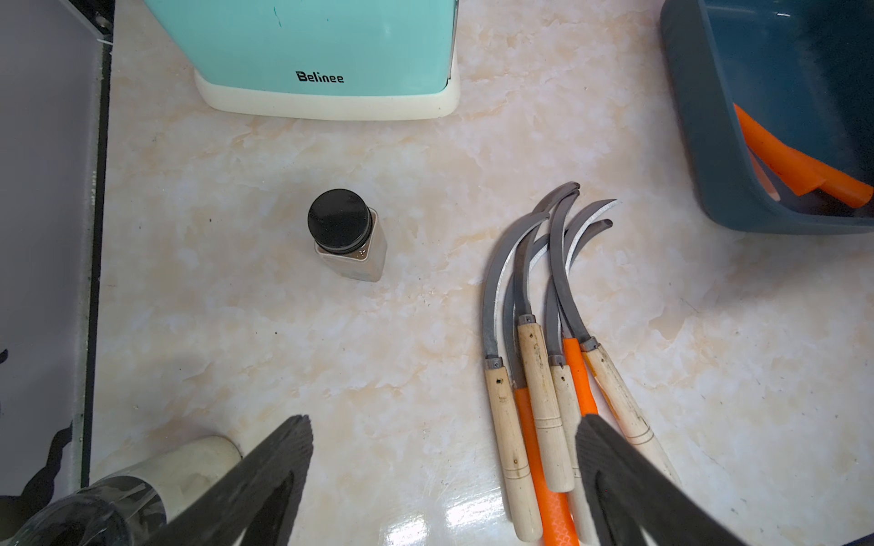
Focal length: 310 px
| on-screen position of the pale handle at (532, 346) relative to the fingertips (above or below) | above |
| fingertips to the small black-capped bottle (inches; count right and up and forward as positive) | -3, 0, 5 |
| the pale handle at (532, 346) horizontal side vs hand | right |
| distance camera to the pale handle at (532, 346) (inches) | 11 |
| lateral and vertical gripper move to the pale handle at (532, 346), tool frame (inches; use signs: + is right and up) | 3, -4 |
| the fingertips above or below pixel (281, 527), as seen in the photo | above |
